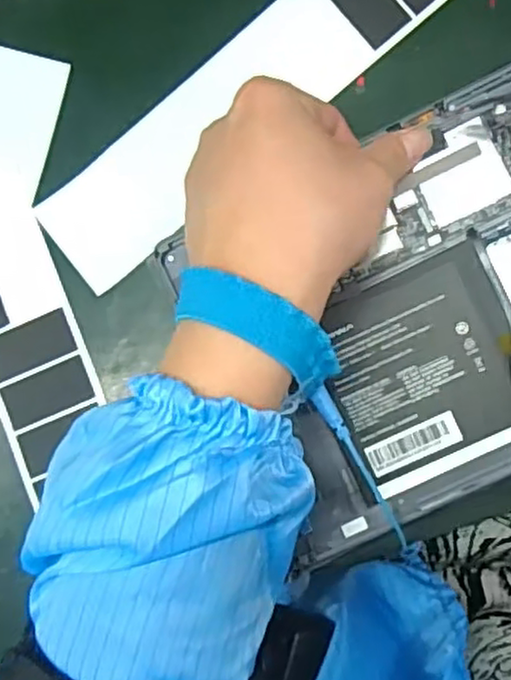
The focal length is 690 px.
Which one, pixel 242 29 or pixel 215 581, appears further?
pixel 242 29

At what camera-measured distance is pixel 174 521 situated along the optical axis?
0.218 metres

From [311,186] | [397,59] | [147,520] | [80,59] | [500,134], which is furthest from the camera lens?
[80,59]

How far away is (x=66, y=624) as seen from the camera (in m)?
0.240

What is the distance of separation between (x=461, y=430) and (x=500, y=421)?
1.8 cm

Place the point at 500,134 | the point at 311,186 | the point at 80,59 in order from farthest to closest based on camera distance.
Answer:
the point at 80,59, the point at 500,134, the point at 311,186

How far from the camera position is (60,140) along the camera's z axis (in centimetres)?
38.4

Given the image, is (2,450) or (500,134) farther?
(2,450)

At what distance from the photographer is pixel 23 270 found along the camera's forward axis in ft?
1.263

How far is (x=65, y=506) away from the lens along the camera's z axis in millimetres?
230

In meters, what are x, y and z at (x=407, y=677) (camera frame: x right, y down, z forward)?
(0.063, 0.140, 0.277)

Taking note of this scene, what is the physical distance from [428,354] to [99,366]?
173mm

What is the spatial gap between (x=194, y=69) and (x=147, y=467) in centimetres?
22.5

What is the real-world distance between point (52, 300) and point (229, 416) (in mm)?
185

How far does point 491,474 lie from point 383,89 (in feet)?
0.644

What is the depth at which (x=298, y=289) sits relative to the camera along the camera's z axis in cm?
23.6

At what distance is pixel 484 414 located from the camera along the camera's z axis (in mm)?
301

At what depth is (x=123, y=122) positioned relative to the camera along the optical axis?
1.230ft

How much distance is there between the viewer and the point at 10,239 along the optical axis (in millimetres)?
387

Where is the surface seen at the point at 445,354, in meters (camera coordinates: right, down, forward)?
(0.087, 0.007, 0.307)

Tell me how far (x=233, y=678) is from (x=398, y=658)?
8.1 centimetres

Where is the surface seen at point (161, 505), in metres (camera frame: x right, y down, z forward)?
(-0.029, 0.052, 0.218)

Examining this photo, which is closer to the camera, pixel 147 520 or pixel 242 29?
pixel 147 520
